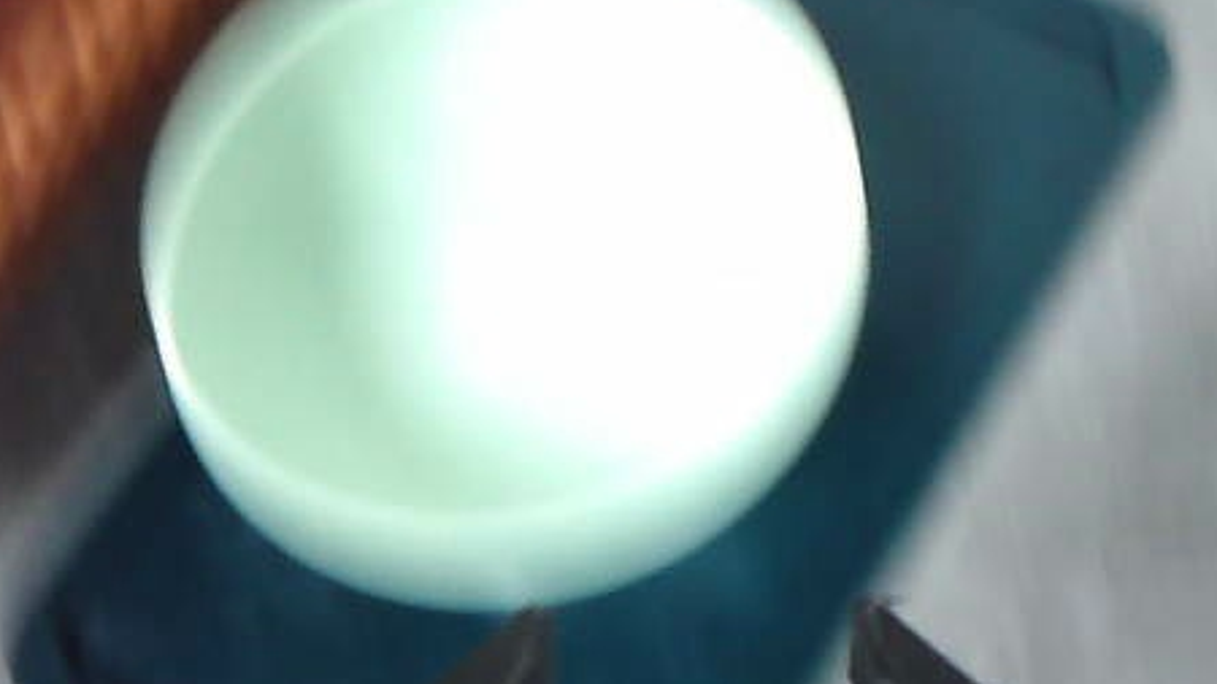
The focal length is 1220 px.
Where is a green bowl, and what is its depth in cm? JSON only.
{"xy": [507, 204], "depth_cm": 26.4}
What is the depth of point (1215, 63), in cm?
27.9
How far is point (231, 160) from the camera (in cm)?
23.5
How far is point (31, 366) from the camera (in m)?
0.29
